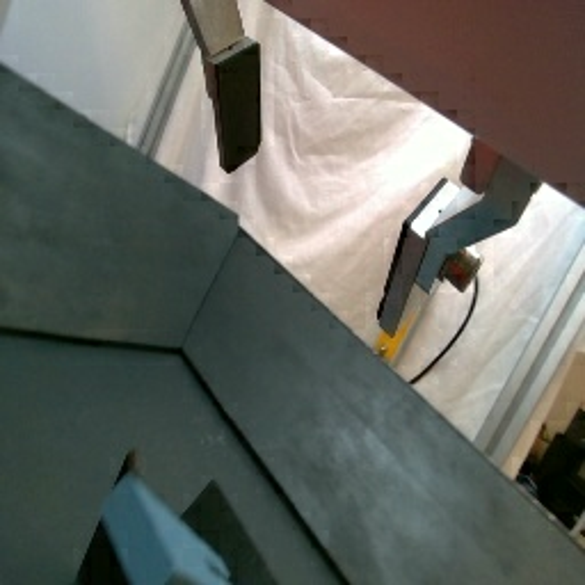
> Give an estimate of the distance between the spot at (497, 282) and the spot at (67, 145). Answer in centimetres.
59 cm.
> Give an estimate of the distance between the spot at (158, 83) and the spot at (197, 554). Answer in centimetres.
100 cm.
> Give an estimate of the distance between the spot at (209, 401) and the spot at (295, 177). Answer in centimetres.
39 cm.
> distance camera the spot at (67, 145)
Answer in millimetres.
412 mm.
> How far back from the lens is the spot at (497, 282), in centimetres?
53 cm.
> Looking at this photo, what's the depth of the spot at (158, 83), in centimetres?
98 cm.
